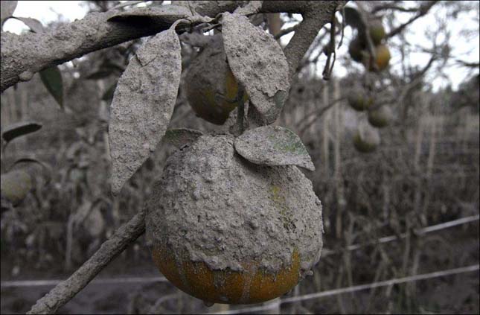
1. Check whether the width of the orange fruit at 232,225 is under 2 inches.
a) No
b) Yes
a
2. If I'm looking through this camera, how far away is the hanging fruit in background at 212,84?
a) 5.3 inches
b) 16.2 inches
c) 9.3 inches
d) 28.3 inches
b
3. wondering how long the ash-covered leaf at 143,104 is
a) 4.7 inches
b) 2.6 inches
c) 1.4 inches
b
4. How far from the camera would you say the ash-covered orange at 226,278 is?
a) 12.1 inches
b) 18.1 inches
a
